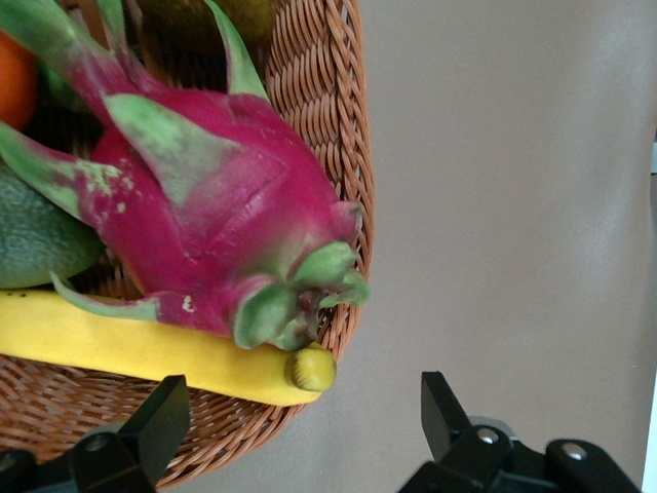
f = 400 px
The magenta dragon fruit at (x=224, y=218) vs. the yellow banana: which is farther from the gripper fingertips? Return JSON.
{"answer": "yellow banana"}
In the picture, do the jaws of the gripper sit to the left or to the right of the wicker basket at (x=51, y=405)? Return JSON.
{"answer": "right"}
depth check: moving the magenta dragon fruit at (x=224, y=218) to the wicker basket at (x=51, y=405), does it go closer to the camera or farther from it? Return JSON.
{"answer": "farther"}
